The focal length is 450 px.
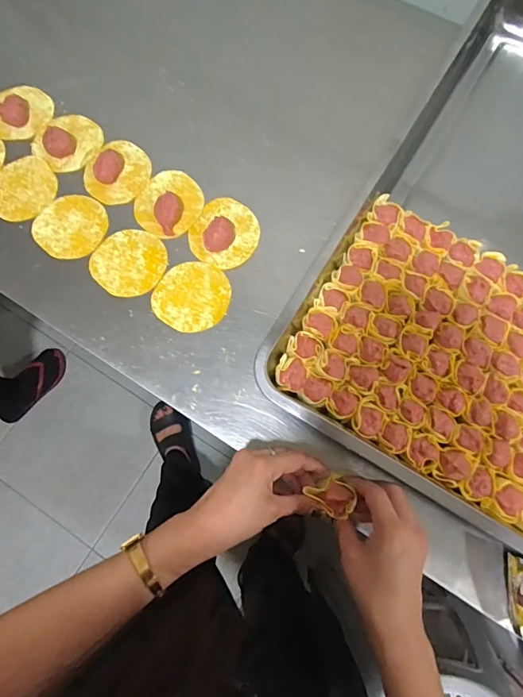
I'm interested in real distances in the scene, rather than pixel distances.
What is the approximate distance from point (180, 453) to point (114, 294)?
74.7 centimetres

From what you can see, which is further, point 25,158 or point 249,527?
point 25,158

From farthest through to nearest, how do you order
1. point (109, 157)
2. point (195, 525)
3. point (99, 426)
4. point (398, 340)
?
point (99, 426)
point (109, 157)
point (398, 340)
point (195, 525)

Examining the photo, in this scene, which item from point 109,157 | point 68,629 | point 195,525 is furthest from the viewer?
point 109,157

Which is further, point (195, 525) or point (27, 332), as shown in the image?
point (27, 332)

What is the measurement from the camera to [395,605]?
1.121ft

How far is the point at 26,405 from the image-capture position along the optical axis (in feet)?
4.257

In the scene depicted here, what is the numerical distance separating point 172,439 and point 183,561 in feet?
2.757

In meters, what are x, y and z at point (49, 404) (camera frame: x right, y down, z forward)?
(-0.624, 0.165, 1.314)

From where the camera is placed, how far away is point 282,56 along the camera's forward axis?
592mm

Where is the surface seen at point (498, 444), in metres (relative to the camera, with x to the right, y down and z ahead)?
(0.225, 0.091, 0.423)

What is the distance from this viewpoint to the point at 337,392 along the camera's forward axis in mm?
439

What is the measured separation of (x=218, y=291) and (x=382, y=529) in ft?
0.966

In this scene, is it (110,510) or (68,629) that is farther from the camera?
(110,510)

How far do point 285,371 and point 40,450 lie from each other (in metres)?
1.093

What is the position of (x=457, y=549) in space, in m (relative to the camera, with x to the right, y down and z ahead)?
(0.191, 0.197, 0.436)

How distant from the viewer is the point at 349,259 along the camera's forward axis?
0.477m

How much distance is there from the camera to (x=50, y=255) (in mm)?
525

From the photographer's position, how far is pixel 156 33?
24.49 inches

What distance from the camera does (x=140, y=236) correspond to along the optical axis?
52.6cm

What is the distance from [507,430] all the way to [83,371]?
118.5cm

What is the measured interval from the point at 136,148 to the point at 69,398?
0.953 meters

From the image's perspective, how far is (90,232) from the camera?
530 millimetres
